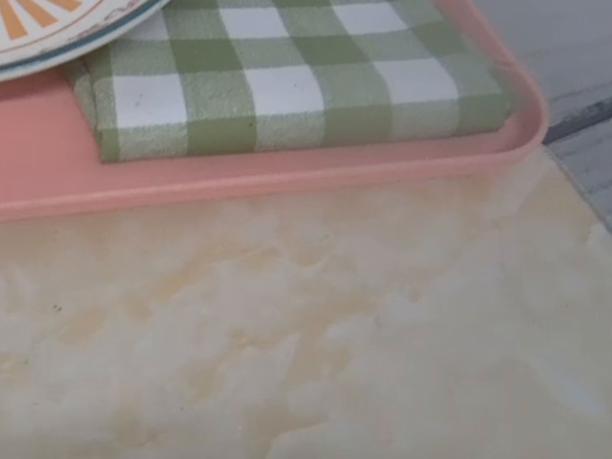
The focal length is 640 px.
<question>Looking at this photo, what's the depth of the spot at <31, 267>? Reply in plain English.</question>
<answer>The estimated depth of the spot at <31, 267> from the camera is 19.6 centimeters.</answer>
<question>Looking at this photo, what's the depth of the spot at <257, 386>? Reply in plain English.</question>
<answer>The estimated depth of the spot at <257, 386> from the camera is 19.6 centimeters.</answer>
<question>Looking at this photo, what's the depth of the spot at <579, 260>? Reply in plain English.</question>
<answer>The estimated depth of the spot at <579, 260> from the camera is 26.6 centimeters.</answer>
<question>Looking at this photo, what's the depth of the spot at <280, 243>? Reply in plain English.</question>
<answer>The estimated depth of the spot at <280, 243> from the camera is 23.0 centimeters.</answer>
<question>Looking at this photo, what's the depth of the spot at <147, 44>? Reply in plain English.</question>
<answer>The estimated depth of the spot at <147, 44> from the camera is 24.4 centimeters.</answer>
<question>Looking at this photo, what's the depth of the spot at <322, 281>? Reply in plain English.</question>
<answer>The estimated depth of the spot at <322, 281> from the camera is 22.5 centimeters.</answer>
